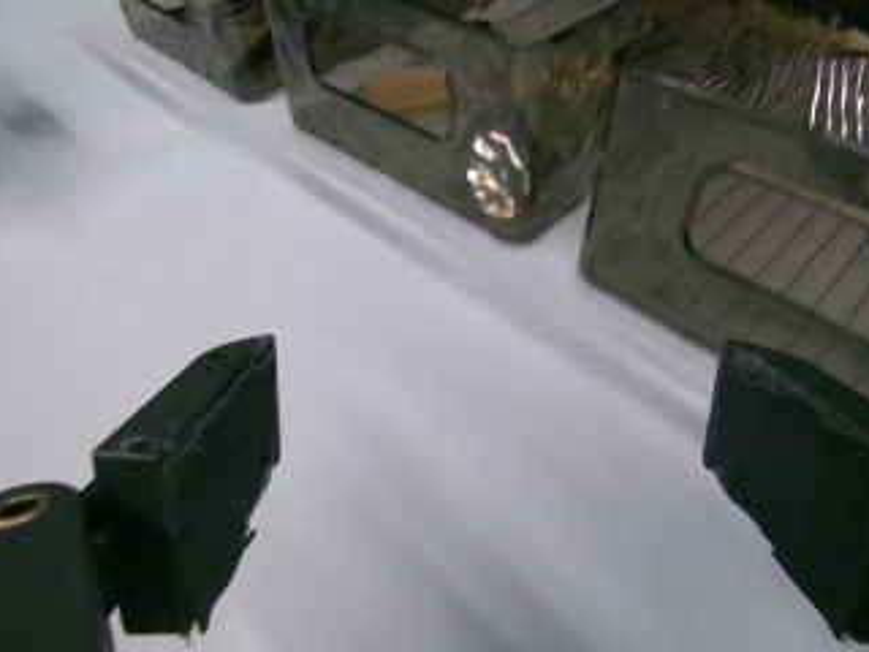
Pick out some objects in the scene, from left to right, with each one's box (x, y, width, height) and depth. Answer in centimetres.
- gray transparent plastic bin: [119, 0, 161, 101]; 29.2 cm
- gray transparent plastic bin: [266, 0, 435, 239]; 19.2 cm
- beige wooden block: [367, 65, 84, 46]; 28.5 cm
- metal fork: [809, 52, 60, 92]; 29.7 cm

